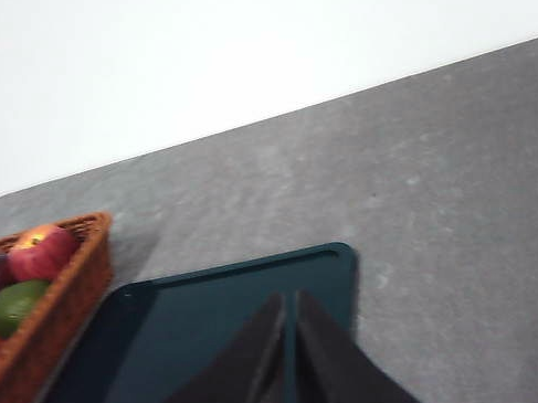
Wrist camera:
quick check: the wicker basket located at (11,367) left or right of the tool tip
Reply in plain English.
Measured against the claw, the wicker basket located at (11,367) lies left.
In the gripper's own coordinates, how far up or down is the wicker basket located at (11,367) from its approach axis? Reply in plain English.
In the tool frame, the up-or-down offset from the tool line to the wicker basket located at (11,367) is 20.8 cm down.
How far past the fingertips, in the pointing direction, is the wicker basket located at (11,367)? Reply in plain English.
The forward offset of the wicker basket located at (11,367) from the gripper's fingertips along the gripper's pointing direction is 22.0 cm.
